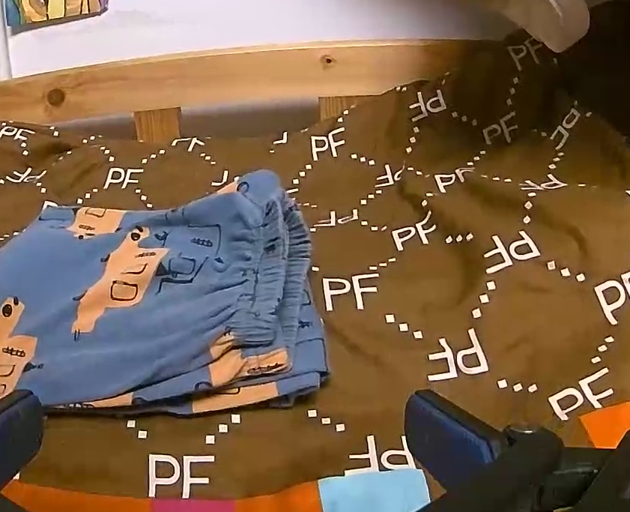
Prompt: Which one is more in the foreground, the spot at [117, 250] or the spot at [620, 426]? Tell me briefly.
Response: Looks like the spot at [620, 426].

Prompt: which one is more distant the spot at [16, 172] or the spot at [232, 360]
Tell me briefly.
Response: Looks like the spot at [16, 172].

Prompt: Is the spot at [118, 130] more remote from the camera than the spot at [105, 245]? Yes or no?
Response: yes

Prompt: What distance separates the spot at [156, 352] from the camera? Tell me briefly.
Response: 27.0 cm from the camera.

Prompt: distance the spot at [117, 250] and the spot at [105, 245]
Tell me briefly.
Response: Straight line: 1.1 cm.

